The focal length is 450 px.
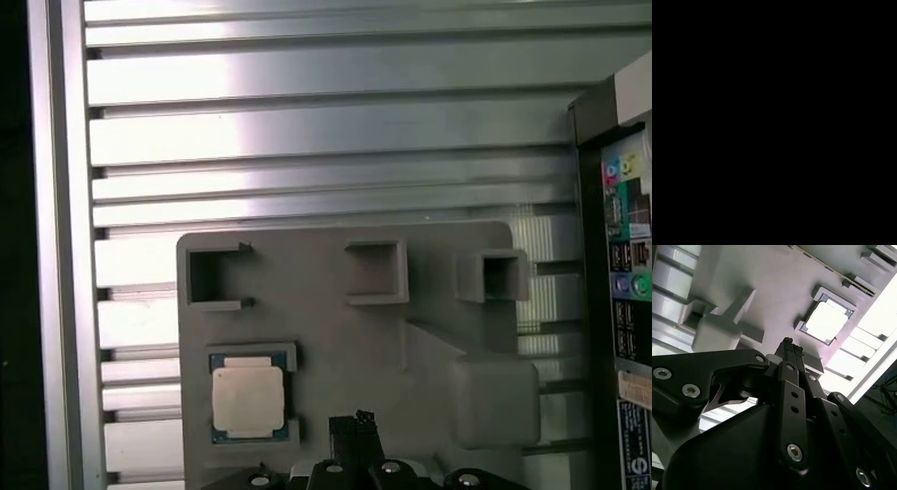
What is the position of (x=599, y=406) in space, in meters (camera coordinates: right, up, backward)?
(0.174, -0.103, -0.281)

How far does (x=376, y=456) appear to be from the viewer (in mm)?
127

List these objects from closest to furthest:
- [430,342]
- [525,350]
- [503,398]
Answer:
[503,398]
[430,342]
[525,350]

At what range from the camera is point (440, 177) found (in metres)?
0.302

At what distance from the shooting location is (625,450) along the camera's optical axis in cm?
27.6

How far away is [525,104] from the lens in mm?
305

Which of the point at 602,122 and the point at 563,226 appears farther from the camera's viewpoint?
the point at 563,226

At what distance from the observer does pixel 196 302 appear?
0.249 m

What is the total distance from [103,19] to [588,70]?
0.330 metres

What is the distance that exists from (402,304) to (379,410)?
0.228 ft

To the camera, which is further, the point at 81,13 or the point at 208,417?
the point at 81,13

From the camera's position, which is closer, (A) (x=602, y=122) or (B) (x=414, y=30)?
(A) (x=602, y=122)

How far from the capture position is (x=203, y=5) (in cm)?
30.4

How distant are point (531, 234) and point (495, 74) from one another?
110 millimetres

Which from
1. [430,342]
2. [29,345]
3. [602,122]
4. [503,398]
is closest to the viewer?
[503,398]

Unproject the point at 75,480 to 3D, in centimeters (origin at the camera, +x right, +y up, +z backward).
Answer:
(-16.3, -15.3, -28.5)

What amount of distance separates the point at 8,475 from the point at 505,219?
1.338 m

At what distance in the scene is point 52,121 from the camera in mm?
297

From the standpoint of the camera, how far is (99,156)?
297 mm

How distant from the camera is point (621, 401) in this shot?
277 mm

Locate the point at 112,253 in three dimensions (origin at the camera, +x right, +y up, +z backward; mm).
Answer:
(-140, -6, -294)

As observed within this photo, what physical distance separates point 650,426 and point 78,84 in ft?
1.399

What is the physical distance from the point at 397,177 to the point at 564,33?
152 mm
